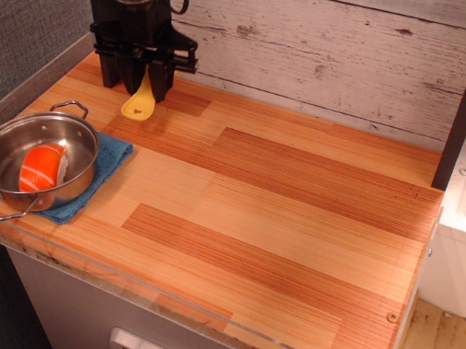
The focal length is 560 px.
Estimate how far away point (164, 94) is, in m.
0.536
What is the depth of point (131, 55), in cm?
51.9
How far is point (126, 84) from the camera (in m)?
0.539
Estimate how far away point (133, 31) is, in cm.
49.0
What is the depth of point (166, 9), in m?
0.505
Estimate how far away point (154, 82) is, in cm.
52.4
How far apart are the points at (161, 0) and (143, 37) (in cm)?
3.6
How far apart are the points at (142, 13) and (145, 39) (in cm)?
2.6
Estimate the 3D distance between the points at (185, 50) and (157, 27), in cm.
3.3
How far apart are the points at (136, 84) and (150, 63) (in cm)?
4.5
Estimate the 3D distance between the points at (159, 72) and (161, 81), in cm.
1.1
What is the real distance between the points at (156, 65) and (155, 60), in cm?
0.5
